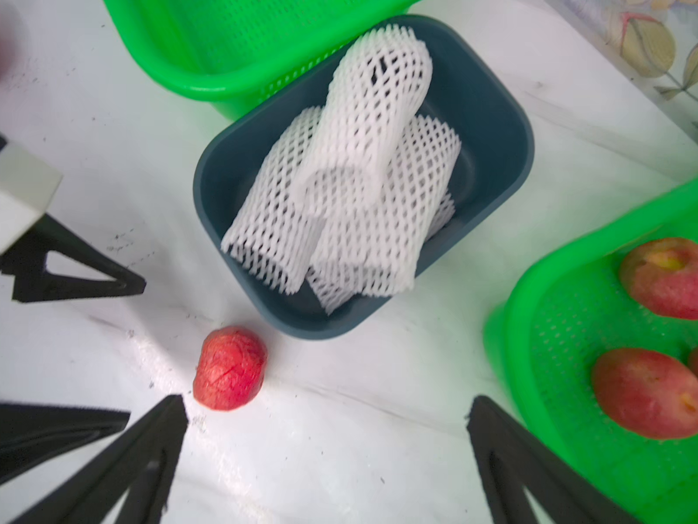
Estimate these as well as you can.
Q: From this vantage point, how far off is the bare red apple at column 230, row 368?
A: The camera is 20.2 centimeters from the bare red apple at column 230, row 368.
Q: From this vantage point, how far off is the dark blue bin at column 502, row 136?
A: The camera is 24.9 centimeters from the dark blue bin at column 502, row 136.
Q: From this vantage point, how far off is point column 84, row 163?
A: The camera is 25.9 centimeters from point column 84, row 163.
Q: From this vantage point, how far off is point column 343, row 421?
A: The camera is 25.3 centimeters from point column 343, row 421.
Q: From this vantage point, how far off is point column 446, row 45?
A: The camera is 24.6 centimeters from point column 446, row 45.
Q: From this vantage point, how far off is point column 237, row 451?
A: The camera is 24.1 centimeters from point column 237, row 451.
